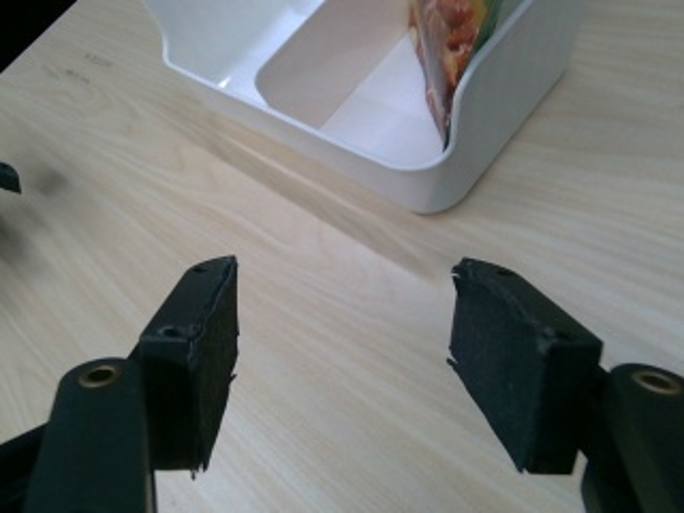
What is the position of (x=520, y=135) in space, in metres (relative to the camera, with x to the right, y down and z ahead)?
(0.093, -0.064, 0.253)

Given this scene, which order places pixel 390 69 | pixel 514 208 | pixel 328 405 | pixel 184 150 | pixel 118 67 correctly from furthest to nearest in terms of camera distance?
pixel 118 67 → pixel 184 150 → pixel 390 69 → pixel 514 208 → pixel 328 405

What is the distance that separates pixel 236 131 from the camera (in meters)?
0.320

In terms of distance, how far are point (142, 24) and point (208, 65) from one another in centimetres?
17.0

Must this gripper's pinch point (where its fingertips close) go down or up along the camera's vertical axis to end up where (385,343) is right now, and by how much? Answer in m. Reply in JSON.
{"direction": "down", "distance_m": 0.034}

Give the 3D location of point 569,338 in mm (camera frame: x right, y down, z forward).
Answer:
(34, 12, 72)

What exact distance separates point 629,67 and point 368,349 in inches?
7.88

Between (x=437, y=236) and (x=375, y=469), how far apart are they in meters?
0.113

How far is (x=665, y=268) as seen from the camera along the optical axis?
0.203 meters

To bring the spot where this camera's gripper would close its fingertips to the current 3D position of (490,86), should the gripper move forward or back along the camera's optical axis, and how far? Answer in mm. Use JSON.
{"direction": "forward", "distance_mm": 71}

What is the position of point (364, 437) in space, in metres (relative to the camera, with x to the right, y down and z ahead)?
(0.009, 0.079, 0.203)

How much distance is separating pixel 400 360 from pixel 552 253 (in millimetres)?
84

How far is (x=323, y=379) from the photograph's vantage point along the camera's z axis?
220mm

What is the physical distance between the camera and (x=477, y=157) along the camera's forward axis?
0.219 m

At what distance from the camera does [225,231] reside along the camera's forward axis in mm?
280

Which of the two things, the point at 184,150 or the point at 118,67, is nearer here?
the point at 184,150

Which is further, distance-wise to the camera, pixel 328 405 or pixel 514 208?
pixel 514 208

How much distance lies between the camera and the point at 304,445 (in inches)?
8.20

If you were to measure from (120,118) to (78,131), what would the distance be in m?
0.047

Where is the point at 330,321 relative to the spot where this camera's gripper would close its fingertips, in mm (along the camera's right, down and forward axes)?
(-5, 26, 120)

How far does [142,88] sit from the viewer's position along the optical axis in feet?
1.253

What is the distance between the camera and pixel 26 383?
27.0 cm

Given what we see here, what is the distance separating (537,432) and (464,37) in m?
0.147

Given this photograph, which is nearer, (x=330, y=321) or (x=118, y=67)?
(x=330, y=321)

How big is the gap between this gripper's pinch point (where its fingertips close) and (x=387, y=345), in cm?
11.5

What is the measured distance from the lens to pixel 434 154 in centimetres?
26.0

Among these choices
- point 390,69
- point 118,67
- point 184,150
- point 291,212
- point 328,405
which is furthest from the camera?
point 118,67
